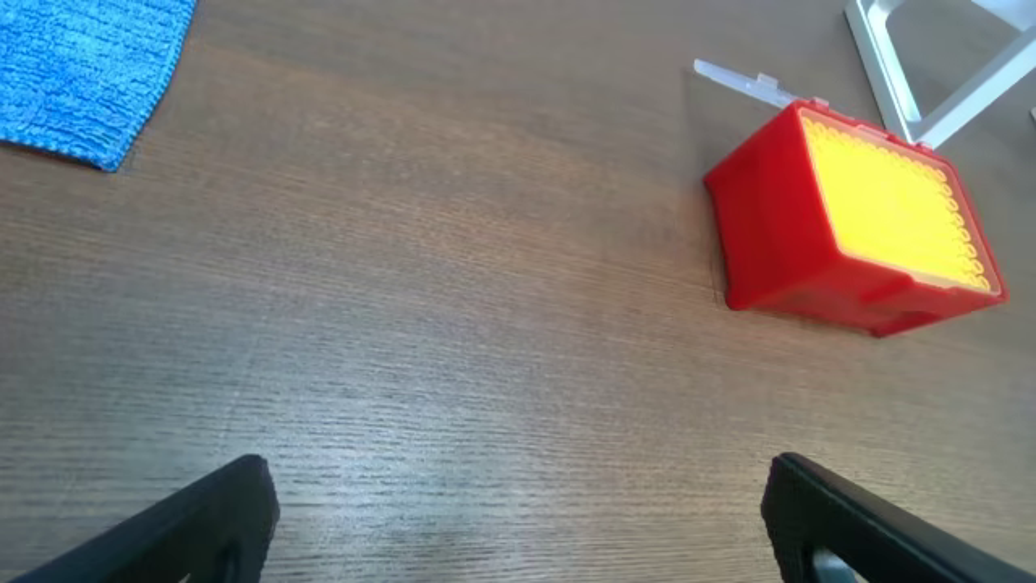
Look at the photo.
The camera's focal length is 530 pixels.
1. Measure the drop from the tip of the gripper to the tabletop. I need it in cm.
8.2 centimetres
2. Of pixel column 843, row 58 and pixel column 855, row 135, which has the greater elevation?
Pixel column 855, row 135
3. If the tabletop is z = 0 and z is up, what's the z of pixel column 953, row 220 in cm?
6.0 centimetres
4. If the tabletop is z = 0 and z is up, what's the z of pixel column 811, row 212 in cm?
5.5 centimetres
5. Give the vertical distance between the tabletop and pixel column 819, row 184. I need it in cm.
6.0 centimetres
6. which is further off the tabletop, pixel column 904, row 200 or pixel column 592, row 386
Pixel column 904, row 200
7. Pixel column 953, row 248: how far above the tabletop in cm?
6.0 centimetres
